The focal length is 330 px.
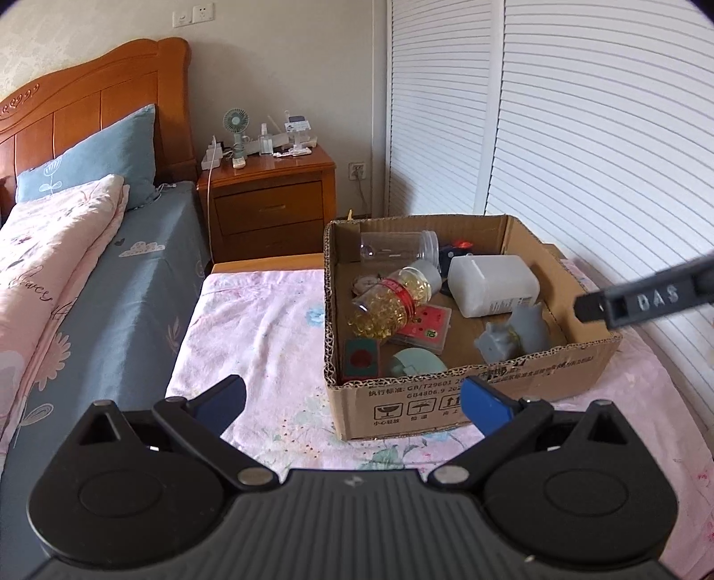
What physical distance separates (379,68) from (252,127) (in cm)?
60.9

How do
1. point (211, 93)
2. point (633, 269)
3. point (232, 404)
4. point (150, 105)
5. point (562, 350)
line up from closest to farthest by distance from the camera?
point (232, 404), point (562, 350), point (633, 269), point (150, 105), point (211, 93)

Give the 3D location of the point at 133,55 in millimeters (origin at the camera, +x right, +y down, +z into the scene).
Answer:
(-834, -926, 780)

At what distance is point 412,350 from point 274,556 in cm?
24.9

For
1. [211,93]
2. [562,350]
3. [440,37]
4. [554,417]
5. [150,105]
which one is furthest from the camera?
[211,93]

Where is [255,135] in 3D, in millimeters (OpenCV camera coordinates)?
(-410, -687, 1229)

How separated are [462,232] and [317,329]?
0.225 metres

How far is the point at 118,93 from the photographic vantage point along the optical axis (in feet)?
2.710

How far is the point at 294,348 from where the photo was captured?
331 millimetres

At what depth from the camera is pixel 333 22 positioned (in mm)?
1024

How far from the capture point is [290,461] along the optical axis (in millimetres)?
235

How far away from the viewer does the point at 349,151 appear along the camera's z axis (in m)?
1.418

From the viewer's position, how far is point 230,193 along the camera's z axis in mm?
1002

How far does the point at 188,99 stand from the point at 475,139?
1.001 m

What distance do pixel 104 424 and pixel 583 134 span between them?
69.5 centimetres

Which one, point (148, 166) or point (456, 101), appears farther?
point (148, 166)

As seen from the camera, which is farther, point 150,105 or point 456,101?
point 150,105

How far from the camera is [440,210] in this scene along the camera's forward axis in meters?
1.101

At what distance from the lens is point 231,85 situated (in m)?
1.074

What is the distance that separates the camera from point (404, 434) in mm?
248

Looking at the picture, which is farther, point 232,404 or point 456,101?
point 456,101

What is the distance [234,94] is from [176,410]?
1.405 meters

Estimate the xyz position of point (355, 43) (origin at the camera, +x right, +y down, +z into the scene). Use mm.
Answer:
(8, -1094, 1109)
